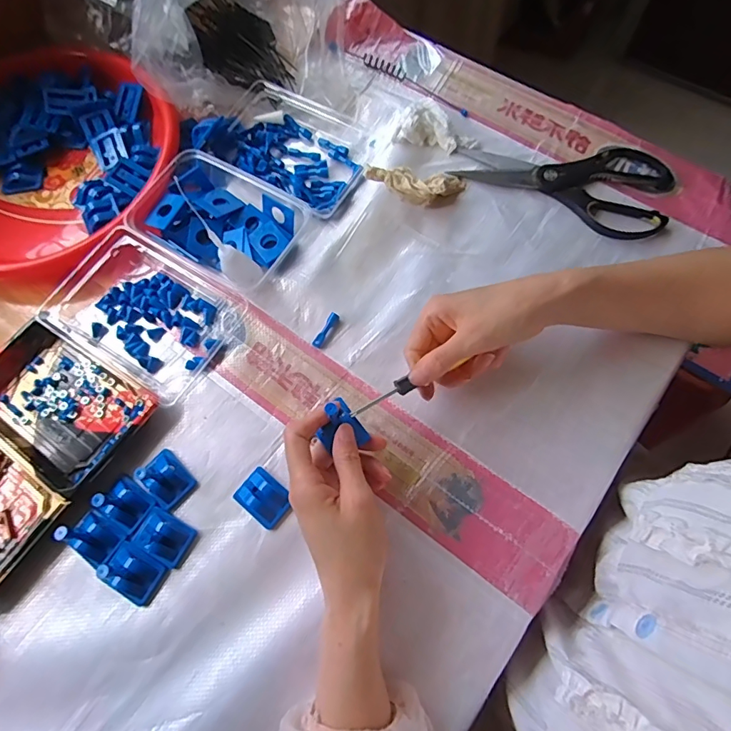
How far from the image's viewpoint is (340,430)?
1.165ft

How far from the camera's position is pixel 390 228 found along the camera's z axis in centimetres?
48.8

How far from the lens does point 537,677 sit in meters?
0.360

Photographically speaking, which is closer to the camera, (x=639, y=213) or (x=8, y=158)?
(x=639, y=213)

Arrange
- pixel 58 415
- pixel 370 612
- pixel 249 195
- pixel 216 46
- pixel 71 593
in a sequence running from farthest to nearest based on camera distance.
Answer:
1. pixel 216 46
2. pixel 249 195
3. pixel 58 415
4. pixel 71 593
5. pixel 370 612

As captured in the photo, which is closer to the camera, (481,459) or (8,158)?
(481,459)

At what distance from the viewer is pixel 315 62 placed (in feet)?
1.793

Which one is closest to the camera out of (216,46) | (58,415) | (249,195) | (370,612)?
(370,612)

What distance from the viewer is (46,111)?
525 mm

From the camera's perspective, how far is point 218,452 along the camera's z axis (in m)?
0.418

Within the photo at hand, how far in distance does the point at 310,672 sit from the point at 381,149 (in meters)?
0.509

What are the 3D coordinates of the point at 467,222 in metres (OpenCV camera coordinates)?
(0.106, -0.150, 0.487)

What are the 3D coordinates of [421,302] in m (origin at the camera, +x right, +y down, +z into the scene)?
(0.055, -0.062, 0.455)

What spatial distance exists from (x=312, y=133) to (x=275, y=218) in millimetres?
124

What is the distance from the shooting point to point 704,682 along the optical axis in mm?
242

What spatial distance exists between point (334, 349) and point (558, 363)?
0.205 m

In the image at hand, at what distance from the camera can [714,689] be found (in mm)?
236

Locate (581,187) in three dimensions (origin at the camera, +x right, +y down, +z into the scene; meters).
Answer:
(0.227, -0.187, 0.489)

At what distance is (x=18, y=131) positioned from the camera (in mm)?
524

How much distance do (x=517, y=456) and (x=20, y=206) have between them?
0.591 metres

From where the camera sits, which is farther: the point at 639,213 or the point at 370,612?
the point at 639,213

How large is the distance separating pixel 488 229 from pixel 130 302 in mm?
371

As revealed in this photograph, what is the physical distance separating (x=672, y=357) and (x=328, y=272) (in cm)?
33.3
